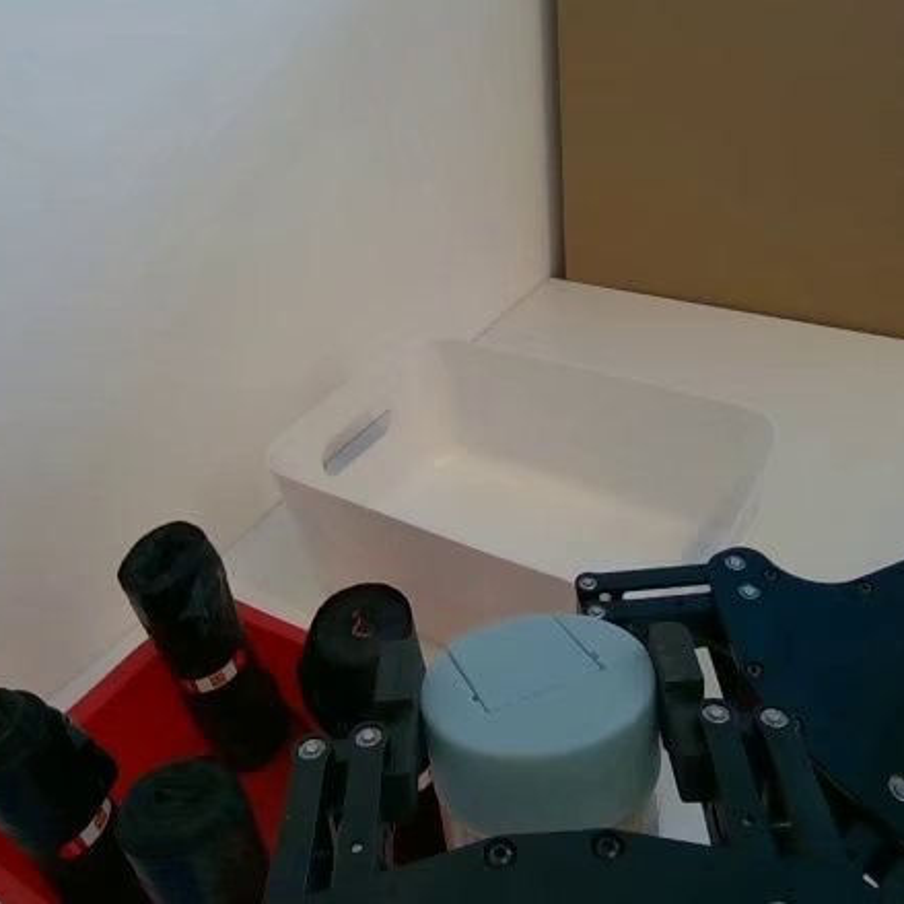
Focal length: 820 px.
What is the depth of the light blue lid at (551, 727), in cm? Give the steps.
True size ≈ 4.6 cm
Endpoints: (426, 736), (654, 720)
Size in pixels = √((654 - 426)² + (736 - 720)²) = 229 px
Distance = focal length · true size / size in pixels = 820 · 4.6 / 229 = 16.5 cm
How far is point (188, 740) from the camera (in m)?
0.482
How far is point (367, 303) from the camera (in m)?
0.720
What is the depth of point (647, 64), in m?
0.824
